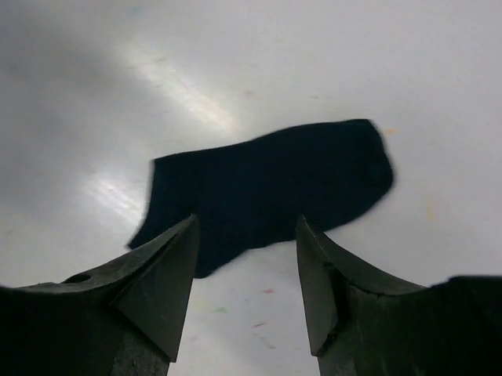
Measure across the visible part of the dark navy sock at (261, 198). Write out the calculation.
Real size ≈ 18.3 cm
Opposite edges: (141, 226), (391, 169)
Apparent size = sqrt((391 - 141)^2 + (226 - 169)^2) = 256 px
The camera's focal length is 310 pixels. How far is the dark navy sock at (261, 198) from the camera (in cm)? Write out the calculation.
Depth = focal length * real size / apparent size = 310 * 18.3 / 256 = 22.2 cm
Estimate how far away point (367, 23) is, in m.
0.23
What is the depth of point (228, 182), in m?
0.22
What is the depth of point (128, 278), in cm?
7.6
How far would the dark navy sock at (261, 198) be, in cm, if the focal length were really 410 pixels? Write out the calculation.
Depth = focal length * real size / apparent size = 410 * 18.3 / 256 = 29.3 cm
